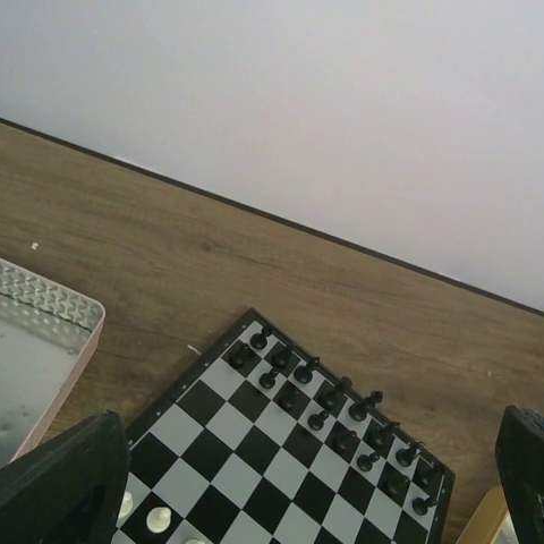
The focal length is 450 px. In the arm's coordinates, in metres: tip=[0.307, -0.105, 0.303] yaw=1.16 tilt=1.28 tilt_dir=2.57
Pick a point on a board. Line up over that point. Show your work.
Board: at (241, 469)
Where the gripper would land: below the picture
Gap right in the picture ≈ 0.076 m
Gap up in the picture ≈ 0.107 m
Picture right, in the arm's axes = (cos(yaw), sin(yaw)) = (cos(1.16), sin(1.16)) = (0.399, 0.917)
Picture up, in the arm's axes = (-sin(yaw), cos(yaw)) = (-0.917, 0.399)
Move = gap right × picture right + gap up × picture up = 0.076 × (0.399, 0.917) + 0.107 × (-0.917, 0.399) = (-0.068, 0.112) m
Goal = tip + move = (0.307, -0.105) + (-0.068, 0.112) = (0.239, 0.007) m
Distance to move = √((-0.068)² + 0.112²) = 0.131 m
Lined up already (within 0.02 m)? 0.131 ≥ 0.02, so no
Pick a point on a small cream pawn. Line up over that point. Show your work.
Small cream pawn: at (159, 518)
Where the gripper would land: below the picture
Gap right in the picture ≈ 0.018 m
Gap up in the picture ≈ 0.060 m
Picture right, in the arm's axes = (cos(yaw), sin(yaw)) = (cos(1.16), sin(1.16)) = (0.399, 0.917)
Picture up, in the arm's axes = (-sin(yaw), cos(yaw)) = (-0.917, 0.399)
Move = gap right × picture right + gap up × picture up = 0.018 × (0.399, 0.917) + 0.060 × (-0.917, 0.399) = (-0.048, 0.040) m
Goal = tip + move = (0.307, -0.105) + (-0.048, 0.040) = (0.259, -0.065) m
Distance to move = √((-0.048)² + 0.040²) = 0.062 m
Lined up already (within 0.02 m)? 0.062 ≥ 0.02, so no
